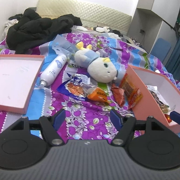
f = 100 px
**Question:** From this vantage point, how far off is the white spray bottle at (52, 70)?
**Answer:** 38.7 centimeters

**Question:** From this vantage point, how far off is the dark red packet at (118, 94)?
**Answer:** 42.7 centimeters

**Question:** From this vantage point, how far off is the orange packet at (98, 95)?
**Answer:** 35.4 centimeters

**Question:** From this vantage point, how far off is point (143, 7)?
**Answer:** 126.1 centimeters

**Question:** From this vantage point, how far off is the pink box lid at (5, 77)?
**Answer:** 34.1 centimeters

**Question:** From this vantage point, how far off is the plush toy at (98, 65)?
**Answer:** 43.6 centimeters

